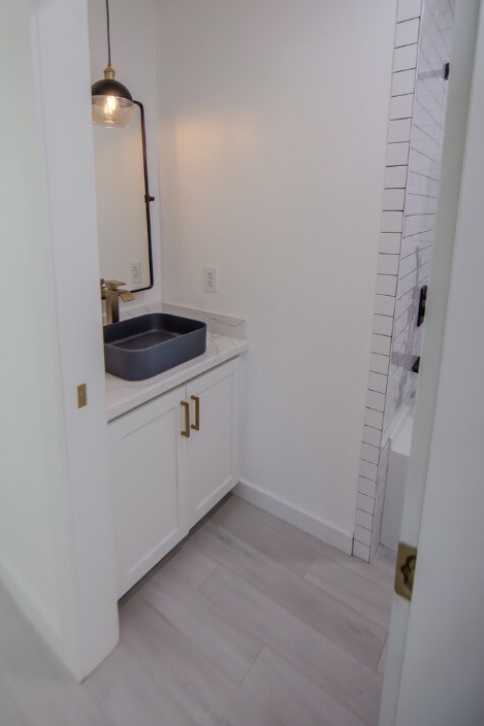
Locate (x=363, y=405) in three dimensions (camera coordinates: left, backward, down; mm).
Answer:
(-491, -1782, 172)

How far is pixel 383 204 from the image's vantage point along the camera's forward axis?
1.55 metres

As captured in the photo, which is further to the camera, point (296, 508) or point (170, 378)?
point (296, 508)

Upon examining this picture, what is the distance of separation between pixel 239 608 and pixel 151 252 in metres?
1.64

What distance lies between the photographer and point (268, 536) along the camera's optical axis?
6.81ft

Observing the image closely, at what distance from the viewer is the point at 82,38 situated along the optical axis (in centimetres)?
103

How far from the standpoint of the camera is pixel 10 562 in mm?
1730

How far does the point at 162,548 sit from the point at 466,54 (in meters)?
1.81

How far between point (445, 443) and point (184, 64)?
2.06 metres

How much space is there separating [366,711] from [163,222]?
2.12 meters

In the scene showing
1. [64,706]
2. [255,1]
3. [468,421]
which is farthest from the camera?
[255,1]

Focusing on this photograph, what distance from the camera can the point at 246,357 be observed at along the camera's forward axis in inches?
83.2

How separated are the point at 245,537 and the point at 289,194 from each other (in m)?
1.53

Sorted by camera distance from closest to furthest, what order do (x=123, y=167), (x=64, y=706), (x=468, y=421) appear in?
(x=468, y=421) → (x=64, y=706) → (x=123, y=167)

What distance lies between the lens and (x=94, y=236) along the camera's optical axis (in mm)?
1172

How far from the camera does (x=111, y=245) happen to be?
2.01 meters

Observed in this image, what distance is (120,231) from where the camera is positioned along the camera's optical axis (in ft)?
6.68

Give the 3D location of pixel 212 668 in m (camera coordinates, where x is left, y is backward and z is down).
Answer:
(0.10, -1.49, 1.02)

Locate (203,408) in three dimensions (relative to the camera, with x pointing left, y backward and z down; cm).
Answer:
(16, -188, 19)

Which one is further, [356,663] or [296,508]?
[296,508]

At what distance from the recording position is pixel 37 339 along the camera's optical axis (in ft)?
3.94

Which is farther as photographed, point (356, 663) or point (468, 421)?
point (356, 663)

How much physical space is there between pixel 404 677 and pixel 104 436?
3.27 ft
